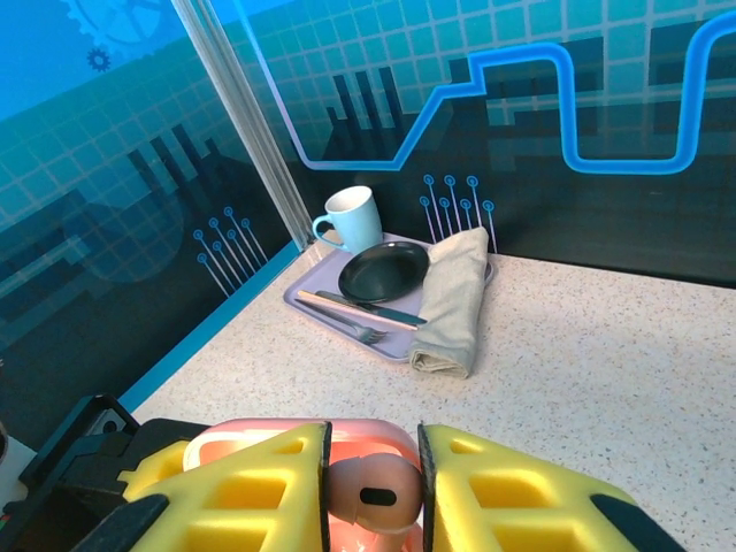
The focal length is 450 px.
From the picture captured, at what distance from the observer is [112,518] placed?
5.7cm

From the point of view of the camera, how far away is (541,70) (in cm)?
49.6

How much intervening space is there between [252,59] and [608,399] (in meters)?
0.72

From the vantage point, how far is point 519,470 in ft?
0.23

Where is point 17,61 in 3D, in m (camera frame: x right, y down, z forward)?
(-0.456, -0.284, 0.579)

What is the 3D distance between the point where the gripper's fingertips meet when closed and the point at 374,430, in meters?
0.01

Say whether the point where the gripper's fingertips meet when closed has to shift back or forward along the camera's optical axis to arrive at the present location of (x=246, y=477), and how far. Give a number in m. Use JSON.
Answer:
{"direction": "back", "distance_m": 0.023}

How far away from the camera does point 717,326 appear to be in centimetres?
48.5

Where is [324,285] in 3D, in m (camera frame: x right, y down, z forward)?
(-0.076, 0.009, 0.768)

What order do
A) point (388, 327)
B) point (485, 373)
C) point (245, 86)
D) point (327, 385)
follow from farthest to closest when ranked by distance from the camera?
point (245, 86)
point (388, 327)
point (327, 385)
point (485, 373)

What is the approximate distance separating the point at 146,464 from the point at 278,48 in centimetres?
71.1

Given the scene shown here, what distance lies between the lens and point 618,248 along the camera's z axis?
1.895 ft

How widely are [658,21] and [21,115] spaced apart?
0.75 metres

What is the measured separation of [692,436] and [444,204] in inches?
17.09

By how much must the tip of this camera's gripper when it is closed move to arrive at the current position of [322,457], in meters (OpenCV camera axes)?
(-0.009, -0.005, -0.018)

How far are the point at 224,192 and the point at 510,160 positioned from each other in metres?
0.51

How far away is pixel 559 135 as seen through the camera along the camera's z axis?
530mm

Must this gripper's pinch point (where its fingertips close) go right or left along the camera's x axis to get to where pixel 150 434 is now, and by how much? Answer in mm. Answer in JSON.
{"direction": "left", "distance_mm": 70}

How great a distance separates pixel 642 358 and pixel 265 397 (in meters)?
0.47

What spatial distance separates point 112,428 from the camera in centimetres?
16.3

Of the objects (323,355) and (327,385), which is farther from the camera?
(323,355)

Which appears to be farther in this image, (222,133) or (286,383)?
(222,133)

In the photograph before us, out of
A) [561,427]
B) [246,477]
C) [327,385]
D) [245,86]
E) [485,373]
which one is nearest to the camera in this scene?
[246,477]

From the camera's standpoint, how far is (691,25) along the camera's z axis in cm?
39.9

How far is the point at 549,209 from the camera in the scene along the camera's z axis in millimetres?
600

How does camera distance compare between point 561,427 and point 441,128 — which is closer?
point 561,427

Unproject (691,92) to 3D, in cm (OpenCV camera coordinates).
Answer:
(31.0, -18.1, 42.8)
